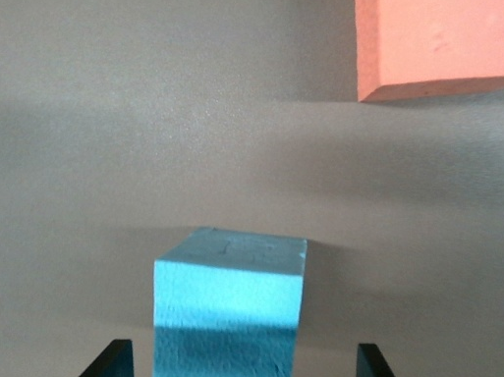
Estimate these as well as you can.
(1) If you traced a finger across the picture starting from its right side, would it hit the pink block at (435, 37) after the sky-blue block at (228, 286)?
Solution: no
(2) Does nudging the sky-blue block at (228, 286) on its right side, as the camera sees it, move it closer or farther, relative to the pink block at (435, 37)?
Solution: farther
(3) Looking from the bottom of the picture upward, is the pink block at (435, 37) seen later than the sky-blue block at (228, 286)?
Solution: yes
